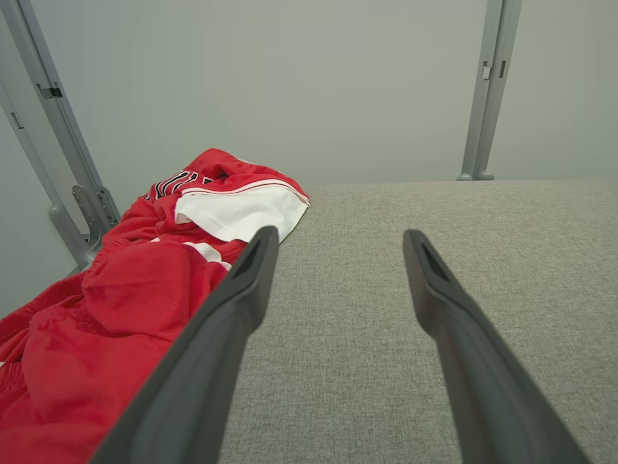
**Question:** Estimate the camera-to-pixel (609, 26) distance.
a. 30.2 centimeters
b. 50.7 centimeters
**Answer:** b.

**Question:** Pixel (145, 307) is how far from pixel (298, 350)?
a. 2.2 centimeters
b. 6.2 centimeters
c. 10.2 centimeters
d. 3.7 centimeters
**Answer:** c.

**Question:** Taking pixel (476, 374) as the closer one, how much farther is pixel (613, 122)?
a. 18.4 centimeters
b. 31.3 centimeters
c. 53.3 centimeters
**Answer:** c.

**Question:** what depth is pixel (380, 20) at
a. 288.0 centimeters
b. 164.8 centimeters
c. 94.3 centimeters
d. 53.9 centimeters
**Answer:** d.

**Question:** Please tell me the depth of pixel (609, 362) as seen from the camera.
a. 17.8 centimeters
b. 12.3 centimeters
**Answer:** a.

